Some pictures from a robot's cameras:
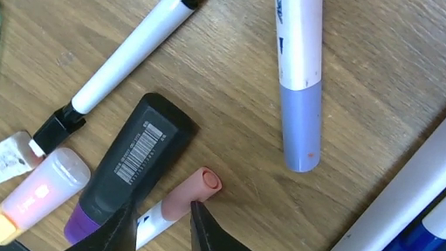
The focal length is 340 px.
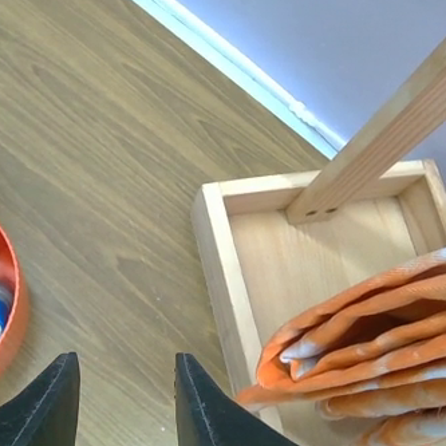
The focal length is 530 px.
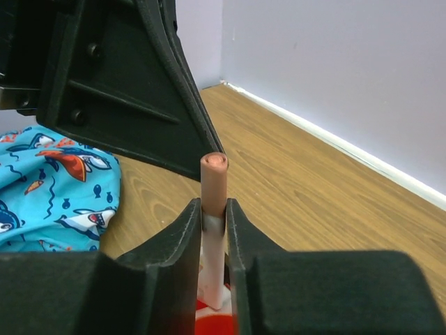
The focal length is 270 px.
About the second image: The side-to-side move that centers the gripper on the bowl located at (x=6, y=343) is 90 mm to the left.
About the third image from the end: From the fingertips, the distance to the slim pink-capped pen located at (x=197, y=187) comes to 18 mm.
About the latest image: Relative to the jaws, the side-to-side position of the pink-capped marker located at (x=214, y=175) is 1 mm to the right.
